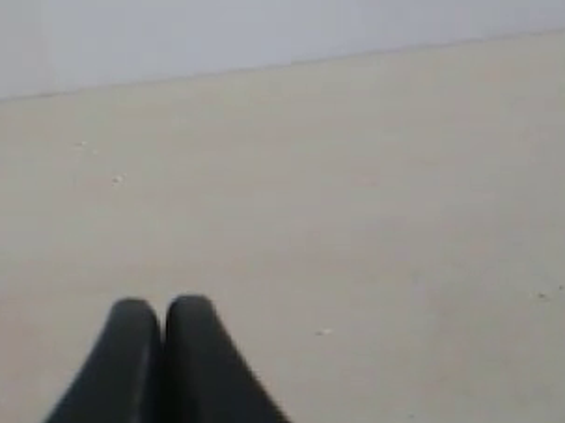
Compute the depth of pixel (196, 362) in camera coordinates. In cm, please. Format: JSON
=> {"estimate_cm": 10}
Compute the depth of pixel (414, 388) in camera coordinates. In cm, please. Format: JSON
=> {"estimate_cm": 41}
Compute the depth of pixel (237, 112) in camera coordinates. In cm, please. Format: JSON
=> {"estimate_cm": 63}
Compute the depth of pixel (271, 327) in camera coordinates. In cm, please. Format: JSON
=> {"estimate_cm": 44}
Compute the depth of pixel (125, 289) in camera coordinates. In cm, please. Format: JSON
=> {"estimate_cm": 47}
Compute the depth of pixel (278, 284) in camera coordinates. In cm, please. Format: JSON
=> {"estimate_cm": 47}
